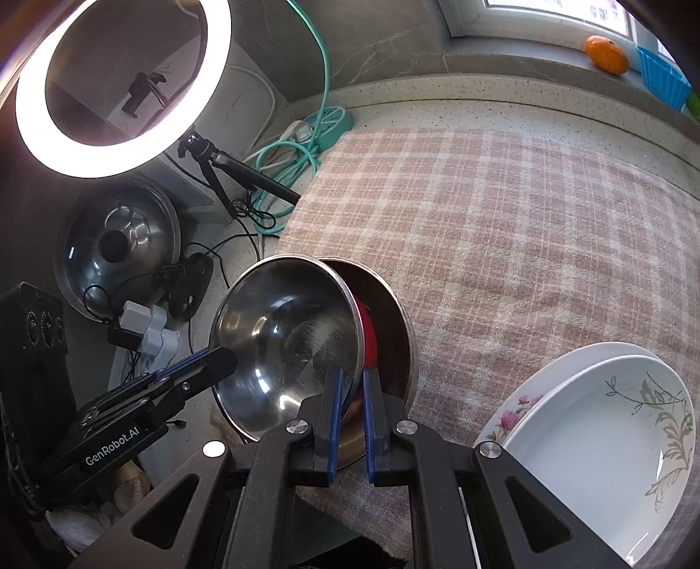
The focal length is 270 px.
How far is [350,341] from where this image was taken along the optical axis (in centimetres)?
15.5

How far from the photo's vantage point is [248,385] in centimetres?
16.9

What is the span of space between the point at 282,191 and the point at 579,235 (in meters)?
0.344

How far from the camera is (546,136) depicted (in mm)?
237

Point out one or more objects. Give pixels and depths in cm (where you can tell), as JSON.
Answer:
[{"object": "tripod", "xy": [257, 179], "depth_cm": 31.2}, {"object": "pot lid", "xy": [118, 245]}, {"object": "larger steel bowl", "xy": [393, 333], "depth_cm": 14.2}]

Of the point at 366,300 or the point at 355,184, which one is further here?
the point at 355,184

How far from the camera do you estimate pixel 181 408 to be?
11.8 centimetres

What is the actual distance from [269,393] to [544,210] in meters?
0.272

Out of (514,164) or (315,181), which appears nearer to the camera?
(514,164)

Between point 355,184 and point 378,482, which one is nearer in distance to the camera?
point 378,482

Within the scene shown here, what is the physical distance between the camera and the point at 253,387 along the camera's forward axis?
0.170 meters

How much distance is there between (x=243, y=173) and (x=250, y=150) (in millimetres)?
199

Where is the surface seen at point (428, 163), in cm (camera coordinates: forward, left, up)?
(26.0, -8.5, 15.5)

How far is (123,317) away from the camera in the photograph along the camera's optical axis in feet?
1.077

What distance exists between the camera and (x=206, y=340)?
368 millimetres

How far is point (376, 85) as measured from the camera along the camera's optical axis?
359 millimetres

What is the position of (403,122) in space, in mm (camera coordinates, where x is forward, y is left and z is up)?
(352, -81, 287)

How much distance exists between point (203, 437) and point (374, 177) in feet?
1.361
